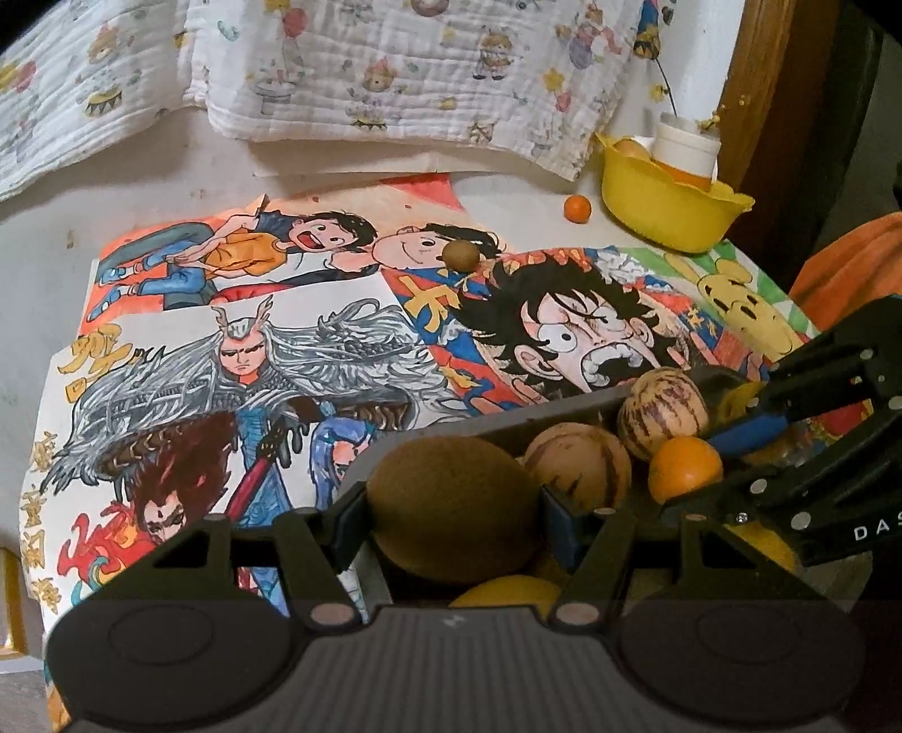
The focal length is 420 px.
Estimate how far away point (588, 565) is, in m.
0.078
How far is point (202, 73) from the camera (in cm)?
22.1
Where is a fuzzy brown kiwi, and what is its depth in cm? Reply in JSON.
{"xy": [452, 505], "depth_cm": 13.3}
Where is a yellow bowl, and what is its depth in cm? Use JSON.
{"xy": [681, 217], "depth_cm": 40.2}
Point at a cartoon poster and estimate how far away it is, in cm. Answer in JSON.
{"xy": [242, 410], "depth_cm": 19.8}
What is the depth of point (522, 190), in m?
0.490
